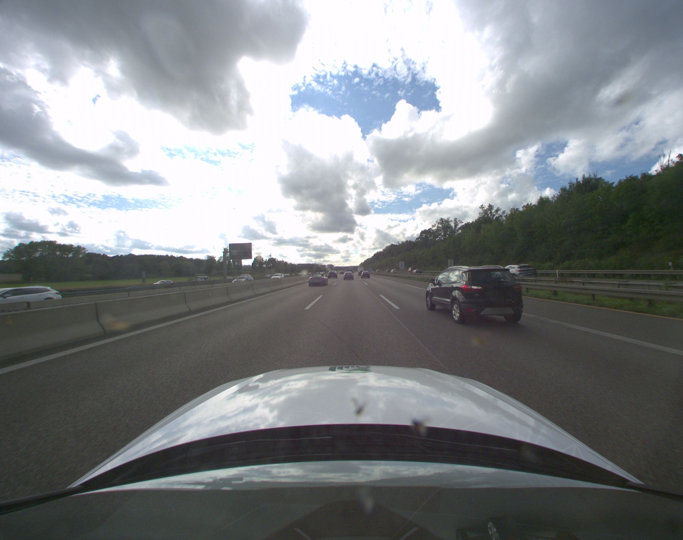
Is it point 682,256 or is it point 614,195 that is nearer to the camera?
point 682,256

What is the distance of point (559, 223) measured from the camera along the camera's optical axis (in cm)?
3253

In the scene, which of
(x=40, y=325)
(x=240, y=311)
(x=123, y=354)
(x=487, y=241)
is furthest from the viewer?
(x=487, y=241)

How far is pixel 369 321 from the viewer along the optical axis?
25.6ft

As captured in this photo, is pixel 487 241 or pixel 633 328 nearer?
pixel 633 328

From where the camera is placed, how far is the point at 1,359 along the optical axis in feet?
15.2

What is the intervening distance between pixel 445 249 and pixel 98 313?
7172 cm

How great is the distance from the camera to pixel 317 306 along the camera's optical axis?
36.5ft

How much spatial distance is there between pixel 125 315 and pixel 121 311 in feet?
0.59

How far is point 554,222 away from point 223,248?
57.5 m

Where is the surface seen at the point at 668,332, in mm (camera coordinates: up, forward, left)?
(-1455, 5857, -7378)

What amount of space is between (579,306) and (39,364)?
1561cm

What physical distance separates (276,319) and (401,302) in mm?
6200

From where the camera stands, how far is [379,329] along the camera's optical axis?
6582 millimetres

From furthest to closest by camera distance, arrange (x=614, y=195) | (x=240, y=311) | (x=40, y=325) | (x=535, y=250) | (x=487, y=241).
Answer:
(x=487, y=241) → (x=535, y=250) → (x=614, y=195) → (x=240, y=311) → (x=40, y=325)

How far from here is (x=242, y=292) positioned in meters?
15.4

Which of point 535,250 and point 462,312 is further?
point 535,250

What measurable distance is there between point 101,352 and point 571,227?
4199 centimetres

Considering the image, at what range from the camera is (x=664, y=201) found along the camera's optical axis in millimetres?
21461

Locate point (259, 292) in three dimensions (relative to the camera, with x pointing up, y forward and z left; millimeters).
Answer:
(-1666, 17920, 6066)

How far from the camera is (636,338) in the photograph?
543 cm

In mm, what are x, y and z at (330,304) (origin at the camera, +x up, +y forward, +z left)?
(-1637, 11616, 737)

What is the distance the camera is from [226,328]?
7056 millimetres
